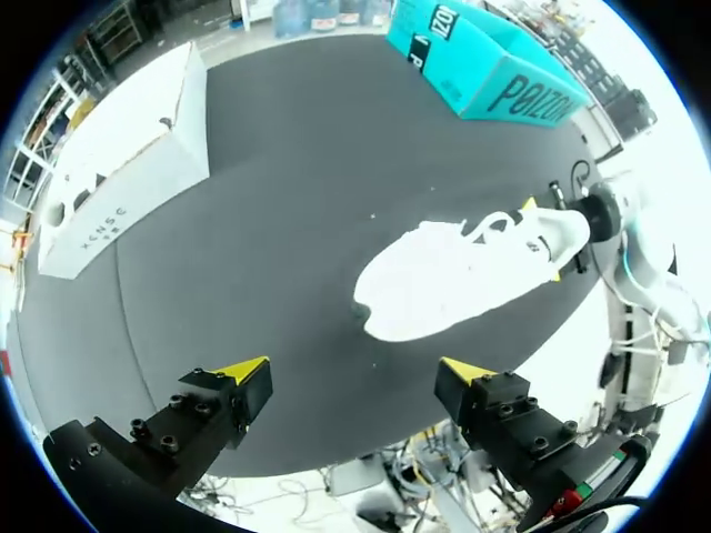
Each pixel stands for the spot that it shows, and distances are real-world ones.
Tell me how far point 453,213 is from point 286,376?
0.277 meters

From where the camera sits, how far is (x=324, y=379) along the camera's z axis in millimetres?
232

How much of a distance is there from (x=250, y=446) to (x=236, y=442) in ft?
0.751

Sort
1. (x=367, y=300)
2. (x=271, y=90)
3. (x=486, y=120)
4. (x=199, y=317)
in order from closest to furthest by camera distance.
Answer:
(x=367, y=300)
(x=199, y=317)
(x=271, y=90)
(x=486, y=120)

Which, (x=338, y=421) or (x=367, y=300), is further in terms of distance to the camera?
(x=338, y=421)

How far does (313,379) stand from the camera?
23.0 cm

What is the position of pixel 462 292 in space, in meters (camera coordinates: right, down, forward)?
(0.097, 0.018, 0.197)

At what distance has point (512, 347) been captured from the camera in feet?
0.870

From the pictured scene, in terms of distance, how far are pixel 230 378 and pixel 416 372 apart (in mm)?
221

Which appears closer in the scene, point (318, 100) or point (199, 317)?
point (199, 317)

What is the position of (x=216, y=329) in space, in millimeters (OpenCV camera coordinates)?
(-156, 63, 222)

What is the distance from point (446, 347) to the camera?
252mm

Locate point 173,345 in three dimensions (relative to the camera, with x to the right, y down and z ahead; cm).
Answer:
(-22.1, 8.9, 21.1)

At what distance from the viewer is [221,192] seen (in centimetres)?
24.0

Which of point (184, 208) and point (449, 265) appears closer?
point (449, 265)

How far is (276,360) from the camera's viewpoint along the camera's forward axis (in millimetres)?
228

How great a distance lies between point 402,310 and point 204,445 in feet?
0.572

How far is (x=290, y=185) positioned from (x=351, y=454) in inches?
13.05

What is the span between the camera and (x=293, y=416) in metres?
0.222

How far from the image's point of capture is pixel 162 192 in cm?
20.9

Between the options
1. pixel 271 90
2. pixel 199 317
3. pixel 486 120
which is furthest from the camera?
pixel 486 120

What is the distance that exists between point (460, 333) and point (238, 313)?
0.839 ft

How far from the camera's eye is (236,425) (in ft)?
0.213
